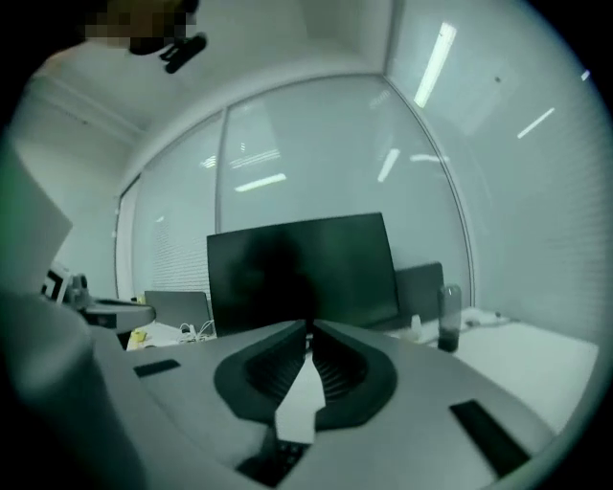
What's the range from the camera to the point at column 269, row 213?
1) 65.7 cm
2) 18.2 cm
3) 9.6 cm
4) 34.6 cm

1)

What's the range from the camera to the point at column 397, row 126?
1) 57.5 cm
2) 26.3 cm
3) 125.7 cm

1)

What's the range from the camera to the point at column 411, row 275?
1) 97.6 cm
2) 48.2 cm

2)

What's the range from the camera to the point at column 244, row 183?
1) 132.6 cm
2) 36.5 cm
3) 69.6 cm
4) 252.7 cm

3)

What's the range from the camera to the point at column 200, row 213?
1) 73.1 cm
2) 137.1 cm

1)

What's the range from the camera to the point at column 392, row 274?
1) 43.5 cm
2) 26.5 cm

1)

please estimate depth for the point at column 360, row 117
1) 92.0 cm
2) 61.3 cm

2)

